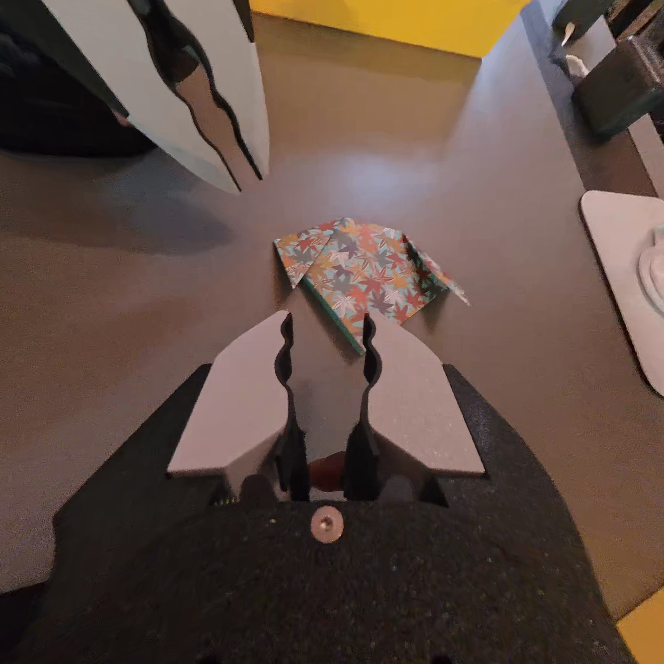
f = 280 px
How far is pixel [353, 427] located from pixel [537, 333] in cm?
18.6 cm
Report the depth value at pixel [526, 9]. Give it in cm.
38.3 cm
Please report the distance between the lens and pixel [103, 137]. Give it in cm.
17.6 cm
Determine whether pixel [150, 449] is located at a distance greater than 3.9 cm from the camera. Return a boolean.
true
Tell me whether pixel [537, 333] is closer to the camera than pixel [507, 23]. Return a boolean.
true
